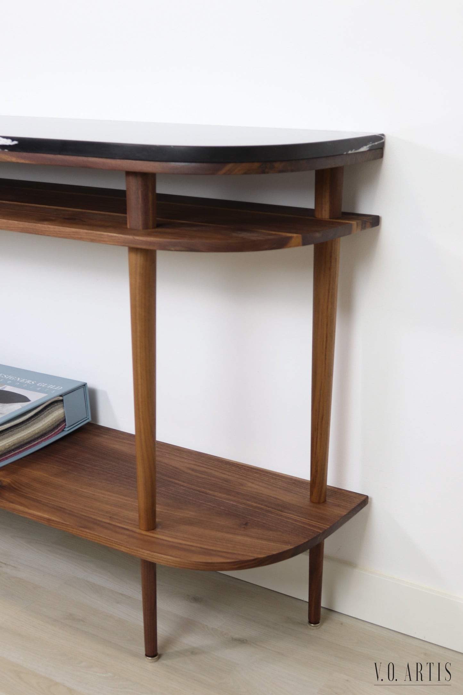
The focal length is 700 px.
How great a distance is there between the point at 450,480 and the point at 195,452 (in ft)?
1.50

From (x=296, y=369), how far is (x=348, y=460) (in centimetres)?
17

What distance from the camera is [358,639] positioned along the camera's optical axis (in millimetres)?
1144

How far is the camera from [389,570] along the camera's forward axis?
3.79ft

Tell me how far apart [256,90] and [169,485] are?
641 millimetres

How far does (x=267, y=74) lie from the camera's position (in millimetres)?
1062

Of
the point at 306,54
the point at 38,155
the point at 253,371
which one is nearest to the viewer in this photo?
the point at 38,155

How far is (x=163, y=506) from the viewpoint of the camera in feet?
3.52

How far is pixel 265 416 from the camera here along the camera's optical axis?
1.22 m

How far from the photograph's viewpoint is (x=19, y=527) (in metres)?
1.47

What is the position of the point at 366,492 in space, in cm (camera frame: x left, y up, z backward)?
(-22, -24, -115)

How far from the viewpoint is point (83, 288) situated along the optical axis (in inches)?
53.2

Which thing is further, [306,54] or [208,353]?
[208,353]

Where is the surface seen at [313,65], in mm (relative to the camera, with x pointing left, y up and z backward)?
(-120, 412, -1021)

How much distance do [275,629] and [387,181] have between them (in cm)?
74

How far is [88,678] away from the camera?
41.4 inches

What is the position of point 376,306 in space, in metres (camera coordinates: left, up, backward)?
(-0.22, 0.06, -1.07)

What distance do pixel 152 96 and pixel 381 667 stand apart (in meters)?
0.99

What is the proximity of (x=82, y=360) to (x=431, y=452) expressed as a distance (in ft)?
2.31

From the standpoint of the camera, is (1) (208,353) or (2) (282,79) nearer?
(2) (282,79)

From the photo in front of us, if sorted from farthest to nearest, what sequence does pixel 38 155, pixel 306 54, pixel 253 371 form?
pixel 253 371 > pixel 306 54 > pixel 38 155

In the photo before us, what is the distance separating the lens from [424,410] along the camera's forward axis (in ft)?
3.48
